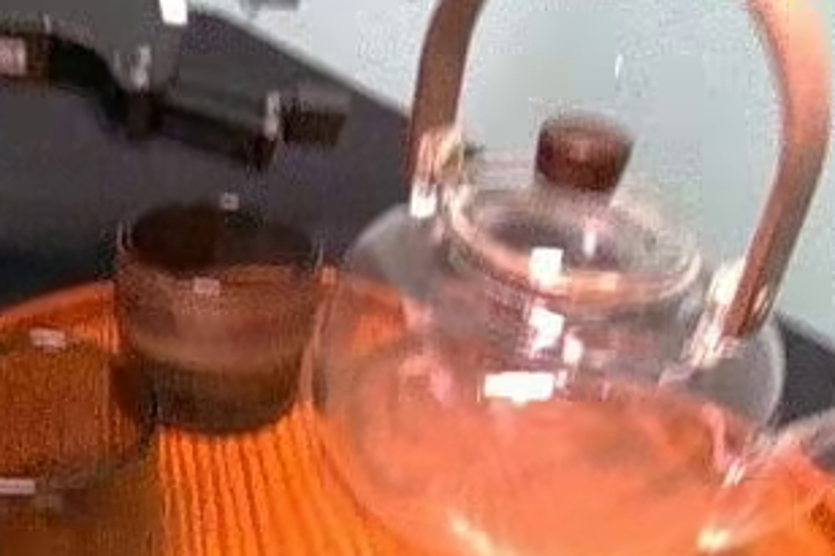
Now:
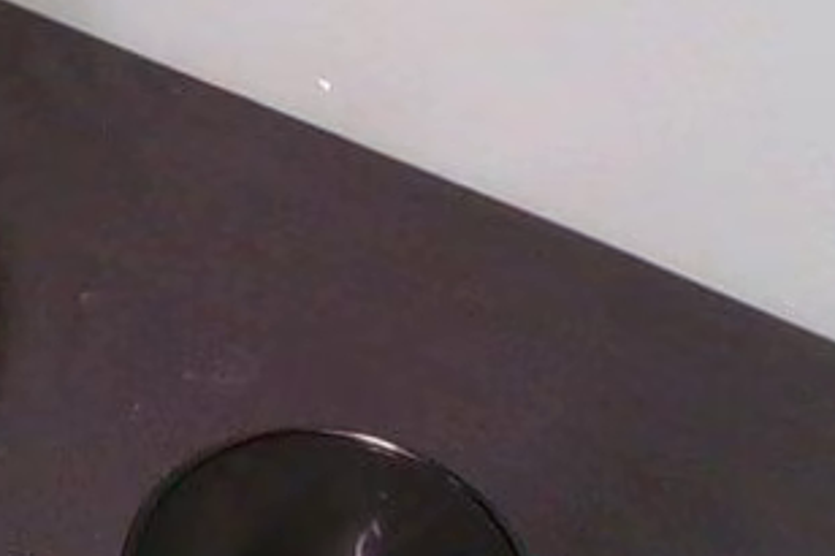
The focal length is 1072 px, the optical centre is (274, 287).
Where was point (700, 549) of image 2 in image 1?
out of view
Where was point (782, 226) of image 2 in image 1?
out of view
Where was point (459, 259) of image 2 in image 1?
out of view
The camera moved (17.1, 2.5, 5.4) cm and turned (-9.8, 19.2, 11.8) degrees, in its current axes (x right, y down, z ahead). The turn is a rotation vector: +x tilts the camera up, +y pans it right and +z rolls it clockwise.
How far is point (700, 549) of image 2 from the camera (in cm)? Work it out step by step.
In image 1: out of view, so can't triangulate
Depth ~ 25.5 cm
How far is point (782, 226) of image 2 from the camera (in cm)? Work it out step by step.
In image 1: out of view, so can't triangulate
Depth ~ 33.3 cm
